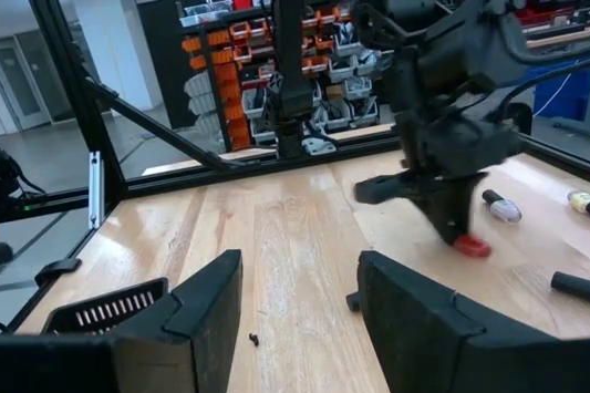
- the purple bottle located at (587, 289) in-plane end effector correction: Right by 25.6 centimetres and down by 11.6 centimetres
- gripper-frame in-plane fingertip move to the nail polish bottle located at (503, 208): Right by 27.2 centimetres and down by 10.0 centimetres
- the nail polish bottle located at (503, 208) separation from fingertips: 41.4 centimetres
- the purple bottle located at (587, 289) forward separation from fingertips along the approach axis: 15.4 centimetres
